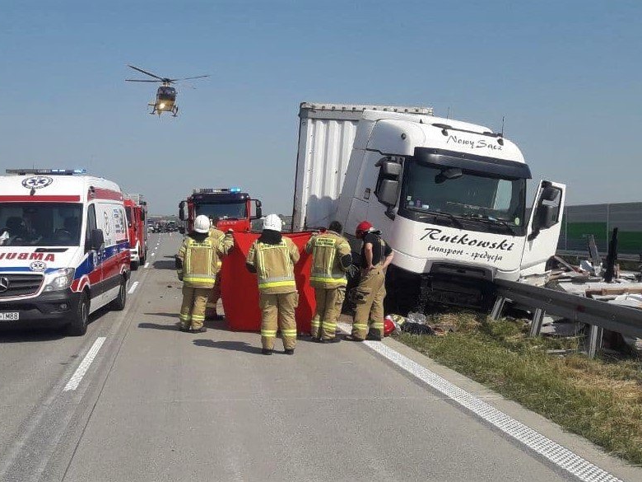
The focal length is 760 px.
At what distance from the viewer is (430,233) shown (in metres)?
12.2

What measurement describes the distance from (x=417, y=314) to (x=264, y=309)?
3386 millimetres

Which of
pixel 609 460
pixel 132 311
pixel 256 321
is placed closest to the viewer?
pixel 609 460

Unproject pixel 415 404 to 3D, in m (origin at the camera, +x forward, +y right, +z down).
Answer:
(7.39, 0.91, 1.59)

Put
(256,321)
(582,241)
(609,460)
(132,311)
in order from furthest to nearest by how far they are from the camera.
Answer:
(582,241), (132,311), (256,321), (609,460)

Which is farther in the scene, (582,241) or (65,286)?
(582,241)

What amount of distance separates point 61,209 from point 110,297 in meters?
2.40

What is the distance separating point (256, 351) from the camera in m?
10.3

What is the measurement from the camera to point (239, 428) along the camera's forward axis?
645 cm

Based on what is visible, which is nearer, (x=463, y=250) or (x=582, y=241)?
(x=463, y=250)

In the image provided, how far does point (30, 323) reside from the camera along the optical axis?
34.4 feet

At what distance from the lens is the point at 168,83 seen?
28864mm

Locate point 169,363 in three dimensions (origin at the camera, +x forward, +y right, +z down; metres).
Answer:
(9.31, -1.88, 1.52)

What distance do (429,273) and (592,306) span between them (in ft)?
9.75

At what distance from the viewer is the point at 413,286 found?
41.5 feet

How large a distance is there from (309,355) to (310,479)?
483 cm

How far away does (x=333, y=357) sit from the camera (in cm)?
996

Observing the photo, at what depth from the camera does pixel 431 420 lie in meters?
6.83

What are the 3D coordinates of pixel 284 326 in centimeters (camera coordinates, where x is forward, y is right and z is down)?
(997, -48, 113)

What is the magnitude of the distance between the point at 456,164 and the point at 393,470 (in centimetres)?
776

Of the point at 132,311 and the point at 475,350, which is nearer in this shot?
the point at 475,350

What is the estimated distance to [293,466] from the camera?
5.49 metres

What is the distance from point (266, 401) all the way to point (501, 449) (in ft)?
7.91
